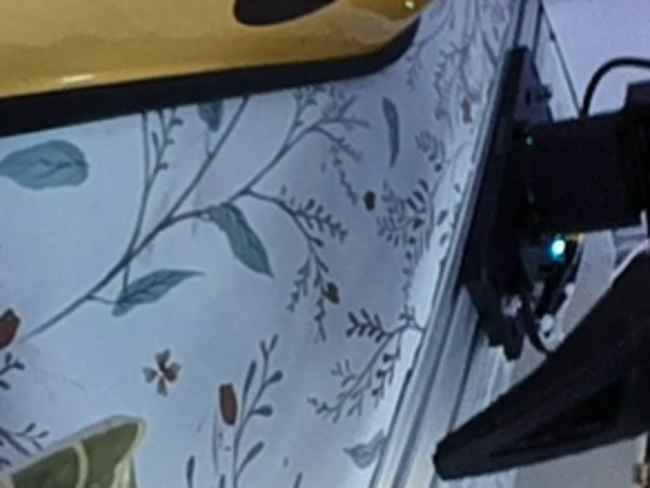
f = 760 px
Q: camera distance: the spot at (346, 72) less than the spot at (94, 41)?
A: No
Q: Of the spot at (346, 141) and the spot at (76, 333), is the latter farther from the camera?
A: No
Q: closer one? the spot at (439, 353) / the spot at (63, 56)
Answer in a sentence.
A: Pretty sure it's the spot at (63, 56).
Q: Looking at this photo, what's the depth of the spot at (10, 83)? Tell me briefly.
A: Somewhere near 0.14 metres.
